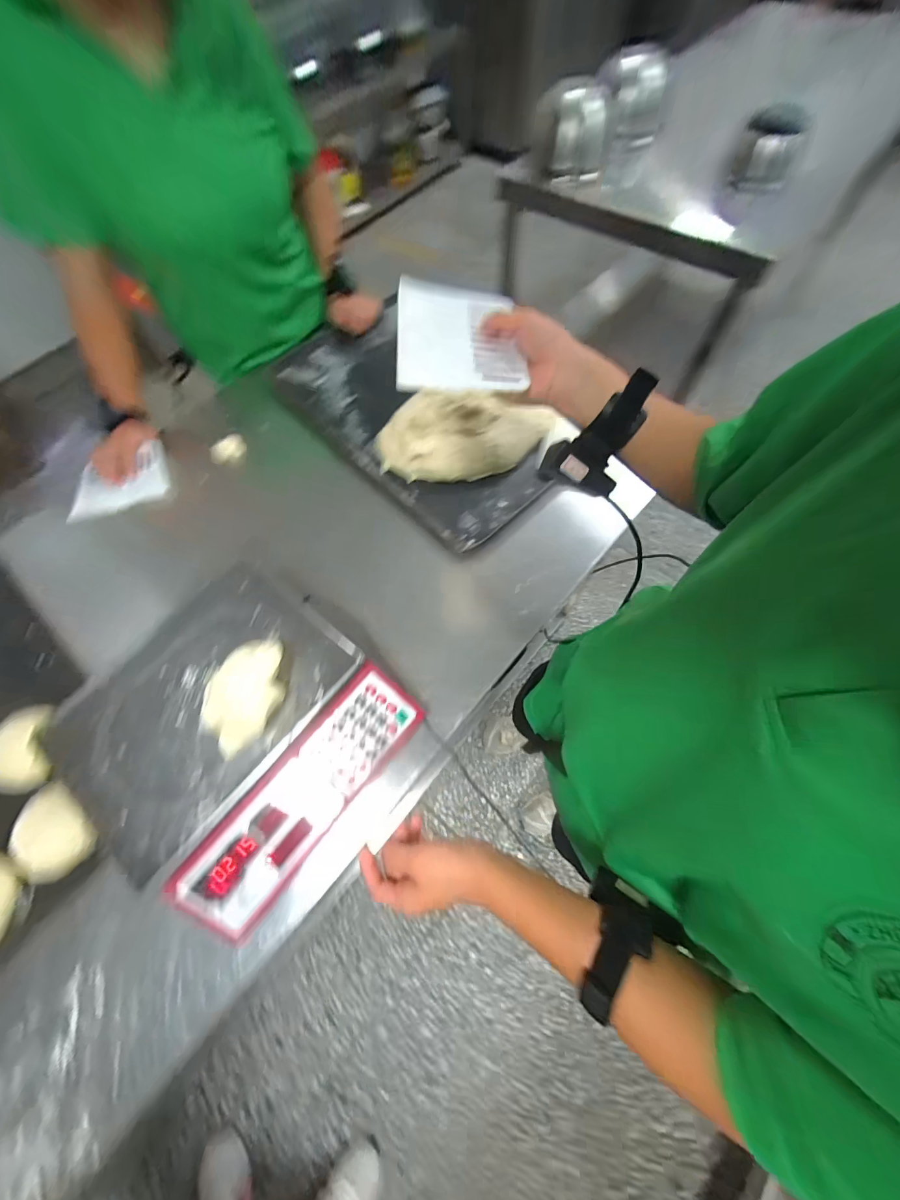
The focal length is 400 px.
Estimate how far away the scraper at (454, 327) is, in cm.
37.3
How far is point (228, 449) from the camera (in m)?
0.701
